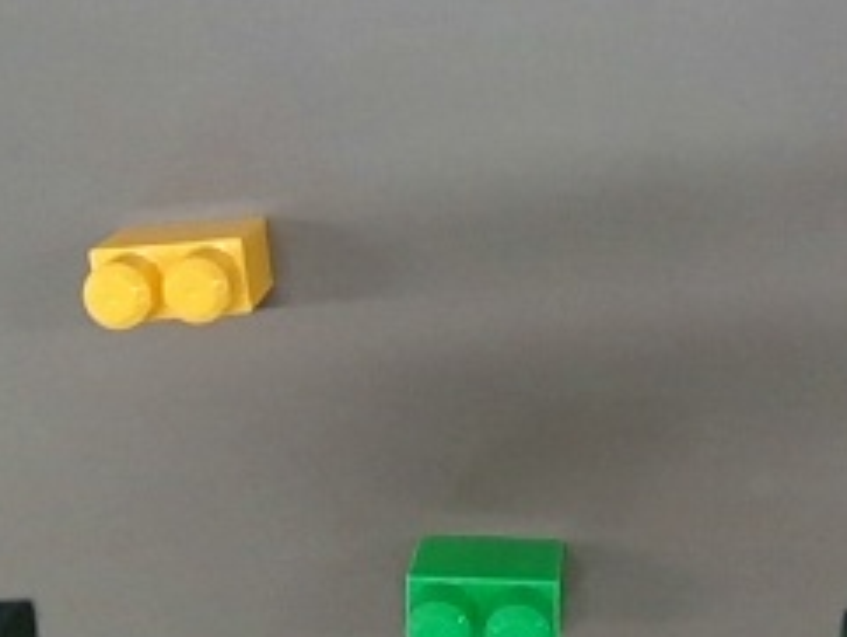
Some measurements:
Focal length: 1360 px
**With x counting up from the image's left edge, would assigning the yellow block seen at <197, 274>'s x to the green brick seen at <477, 589> by mistake give an x that is too large or too small?**
too small

**With a horizontal ruler's zero at the left edge of the photo, which has the larger reading, the green brick seen at <477, 589> or the yellow block seen at <197, 274>?**
the green brick

